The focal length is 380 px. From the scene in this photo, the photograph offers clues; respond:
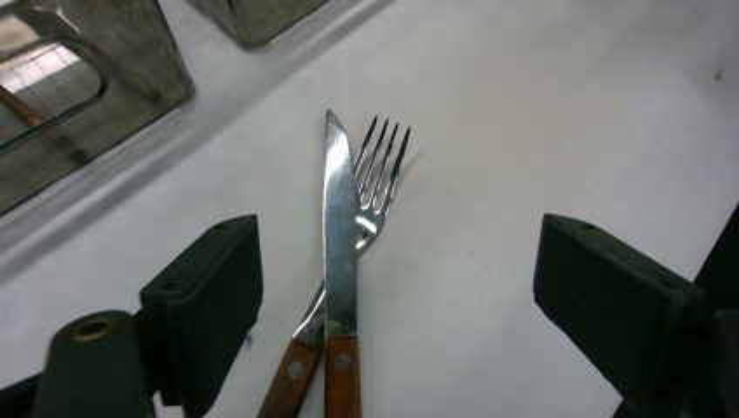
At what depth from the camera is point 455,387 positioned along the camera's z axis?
15.5 cm

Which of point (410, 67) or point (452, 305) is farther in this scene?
point (410, 67)

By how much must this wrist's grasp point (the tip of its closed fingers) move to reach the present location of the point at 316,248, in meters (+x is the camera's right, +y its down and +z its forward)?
(-0.034, 0.010, 0.057)

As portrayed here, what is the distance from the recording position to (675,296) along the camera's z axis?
0.205 ft

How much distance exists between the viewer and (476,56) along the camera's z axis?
22.2 centimetres

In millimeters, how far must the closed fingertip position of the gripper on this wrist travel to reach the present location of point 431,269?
65

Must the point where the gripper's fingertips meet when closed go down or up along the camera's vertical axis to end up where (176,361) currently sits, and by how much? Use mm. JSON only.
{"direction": "down", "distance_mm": 18}

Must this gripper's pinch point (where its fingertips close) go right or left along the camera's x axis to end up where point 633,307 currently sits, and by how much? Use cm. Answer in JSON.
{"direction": "right", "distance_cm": 4.0}

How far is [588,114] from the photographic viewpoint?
0.706 ft

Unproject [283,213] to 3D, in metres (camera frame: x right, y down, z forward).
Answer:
(-0.040, 0.002, 0.175)

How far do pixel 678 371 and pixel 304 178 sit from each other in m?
0.151

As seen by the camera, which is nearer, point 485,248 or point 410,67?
point 485,248

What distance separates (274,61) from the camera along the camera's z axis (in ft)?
0.675

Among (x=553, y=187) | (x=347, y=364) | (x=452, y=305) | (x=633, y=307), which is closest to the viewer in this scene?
(x=633, y=307)

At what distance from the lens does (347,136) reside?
194mm

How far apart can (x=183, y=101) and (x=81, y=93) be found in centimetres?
4.6

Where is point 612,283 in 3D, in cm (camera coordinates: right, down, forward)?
(4.8, 1.5, 7.5)

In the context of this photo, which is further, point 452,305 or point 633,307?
point 452,305

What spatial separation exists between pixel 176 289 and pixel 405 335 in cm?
11.6

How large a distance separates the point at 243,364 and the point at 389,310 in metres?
0.063

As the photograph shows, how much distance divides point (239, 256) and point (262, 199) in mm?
99

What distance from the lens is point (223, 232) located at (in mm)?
85

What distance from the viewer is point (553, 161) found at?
0.659 ft

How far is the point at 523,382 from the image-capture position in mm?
159

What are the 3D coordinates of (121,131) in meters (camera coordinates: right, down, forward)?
(-0.113, -0.036, 0.171)

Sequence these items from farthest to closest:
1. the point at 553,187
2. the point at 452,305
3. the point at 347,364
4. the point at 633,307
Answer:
the point at 553,187, the point at 452,305, the point at 347,364, the point at 633,307
